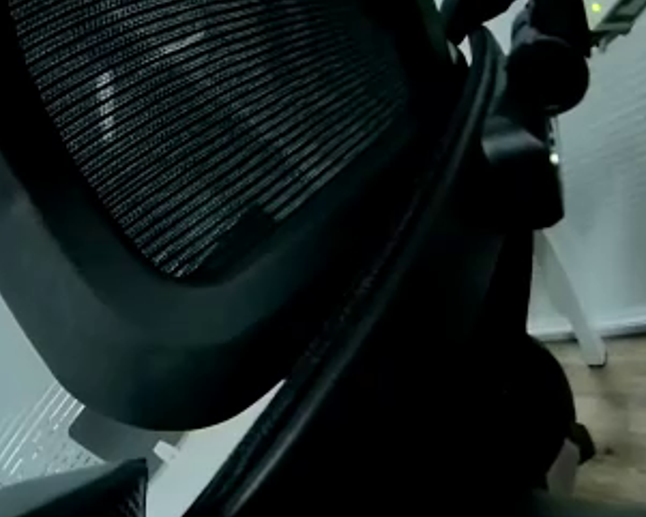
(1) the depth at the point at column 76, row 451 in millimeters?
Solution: The point at column 76, row 451 sits about 564 mm away.
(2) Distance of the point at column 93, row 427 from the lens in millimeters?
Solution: 595 mm, roughly.
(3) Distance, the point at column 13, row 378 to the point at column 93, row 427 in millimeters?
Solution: Just about 241 mm.
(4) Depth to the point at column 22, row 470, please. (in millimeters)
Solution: Approximately 473 mm.
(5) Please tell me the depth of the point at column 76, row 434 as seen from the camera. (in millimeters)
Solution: It's about 569 mm away.
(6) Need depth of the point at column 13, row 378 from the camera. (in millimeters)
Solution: Roughly 530 mm.
